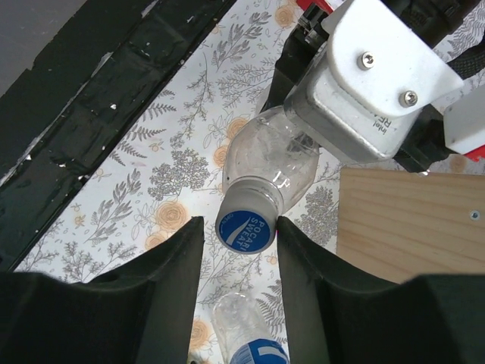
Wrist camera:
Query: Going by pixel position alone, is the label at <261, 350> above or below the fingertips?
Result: The label at <261, 350> appears below the fingertips in the picture.
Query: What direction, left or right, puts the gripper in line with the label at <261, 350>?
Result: Easy: right.
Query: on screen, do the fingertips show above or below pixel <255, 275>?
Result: The fingertips appear above pixel <255, 275> in the picture.
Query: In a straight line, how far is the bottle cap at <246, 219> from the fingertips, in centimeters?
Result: Approximately 1.2 cm.
